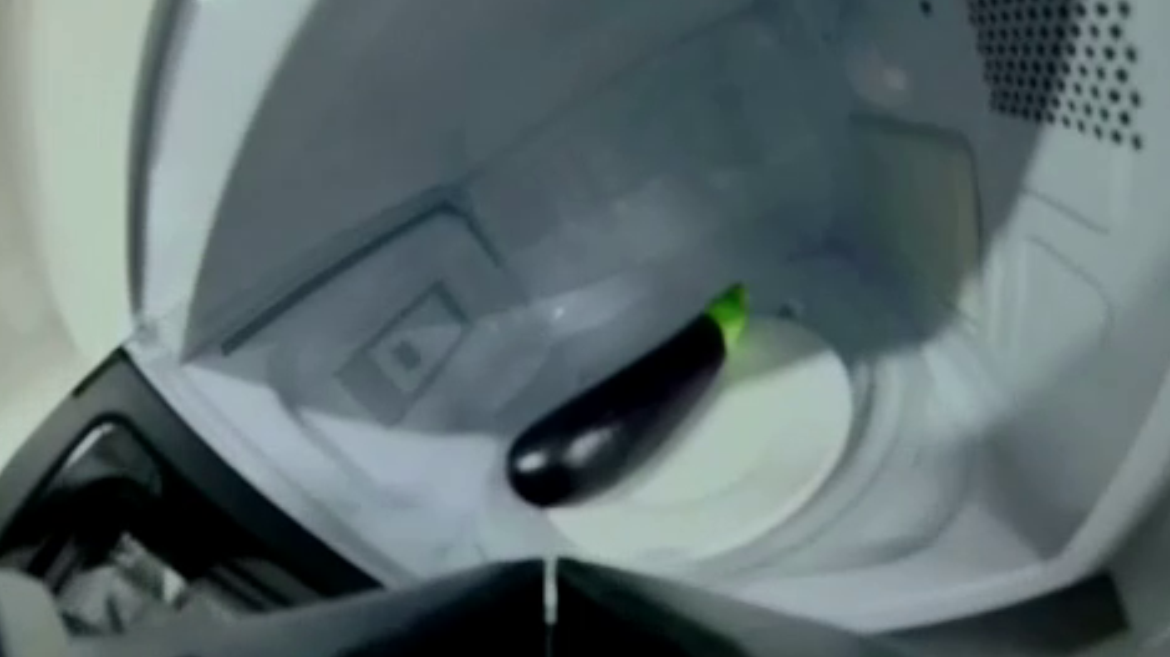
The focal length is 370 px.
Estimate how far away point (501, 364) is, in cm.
32.2
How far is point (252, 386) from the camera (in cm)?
15.8
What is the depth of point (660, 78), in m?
0.189
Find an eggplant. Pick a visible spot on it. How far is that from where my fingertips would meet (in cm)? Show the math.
Where the fingertips would meet: pixel (523, 557), depth ≈ 10.7 cm
Eggplant: pixel (576, 451), depth ≈ 15.0 cm
Forward = object depth - fingertip depth = 15.0 - 10.7 = 4.3 cm
Right of the fingertips ≈ 1.9 cm
Down from the fingertips ≈ -2.4 cm
Straight-line distance = √(forward² + right² + down²) = √(4.3² + 1.9² + (-2.4)²) = 5.3 cm
